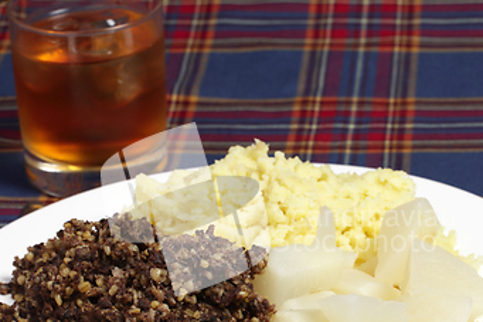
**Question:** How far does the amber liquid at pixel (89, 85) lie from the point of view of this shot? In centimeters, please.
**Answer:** approx. 65.5 cm

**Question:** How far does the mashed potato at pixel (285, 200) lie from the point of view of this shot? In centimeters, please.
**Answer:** approx. 55.2 cm

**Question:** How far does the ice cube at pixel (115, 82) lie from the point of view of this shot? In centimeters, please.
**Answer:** approx. 66.2 cm

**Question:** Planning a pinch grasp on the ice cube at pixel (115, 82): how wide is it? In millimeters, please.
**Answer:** approx. 27 mm

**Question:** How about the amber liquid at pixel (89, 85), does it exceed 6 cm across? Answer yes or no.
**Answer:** yes

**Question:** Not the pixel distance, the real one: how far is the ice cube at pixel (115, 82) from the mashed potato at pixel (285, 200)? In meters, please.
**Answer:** approx. 0.157 m

